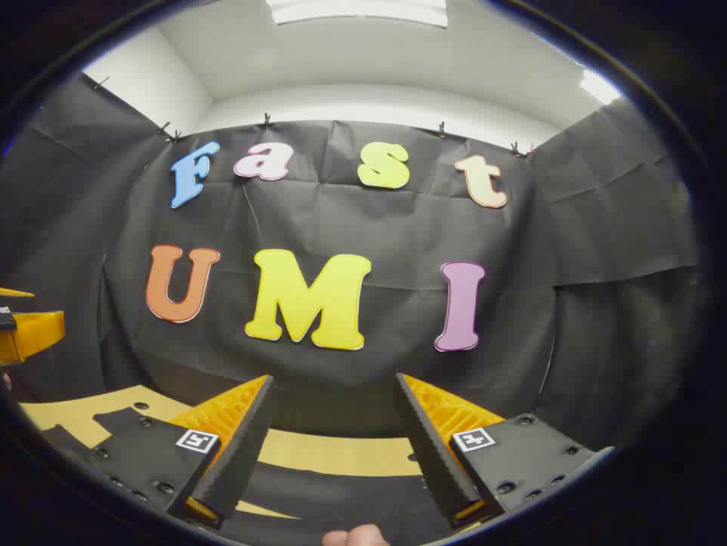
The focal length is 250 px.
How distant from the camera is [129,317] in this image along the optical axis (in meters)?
0.59

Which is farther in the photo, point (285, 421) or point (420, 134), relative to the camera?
point (420, 134)

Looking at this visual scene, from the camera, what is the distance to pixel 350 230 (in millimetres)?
785

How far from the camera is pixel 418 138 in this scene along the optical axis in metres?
0.99

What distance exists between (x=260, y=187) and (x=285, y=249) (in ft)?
1.06

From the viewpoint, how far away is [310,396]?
2.019 ft

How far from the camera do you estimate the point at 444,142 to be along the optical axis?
1.00 metres

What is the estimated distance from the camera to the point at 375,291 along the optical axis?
71.7 centimetres

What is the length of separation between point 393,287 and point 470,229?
0.40m

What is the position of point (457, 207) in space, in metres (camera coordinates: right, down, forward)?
(0.372, -0.287, 0.866)

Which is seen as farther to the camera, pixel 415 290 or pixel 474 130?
pixel 474 130

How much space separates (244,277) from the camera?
2.289ft

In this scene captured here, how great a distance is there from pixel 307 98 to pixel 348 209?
4.647 feet

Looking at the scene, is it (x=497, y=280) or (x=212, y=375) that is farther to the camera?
(x=497, y=280)

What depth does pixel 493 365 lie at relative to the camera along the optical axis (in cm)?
70.0

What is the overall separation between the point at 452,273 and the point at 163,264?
1.03m

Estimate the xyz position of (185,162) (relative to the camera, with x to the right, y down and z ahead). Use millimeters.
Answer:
(-875, -657, 865)

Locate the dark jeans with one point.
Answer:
(340, 493)

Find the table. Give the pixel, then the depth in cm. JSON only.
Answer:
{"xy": [332, 455], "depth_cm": 49.7}
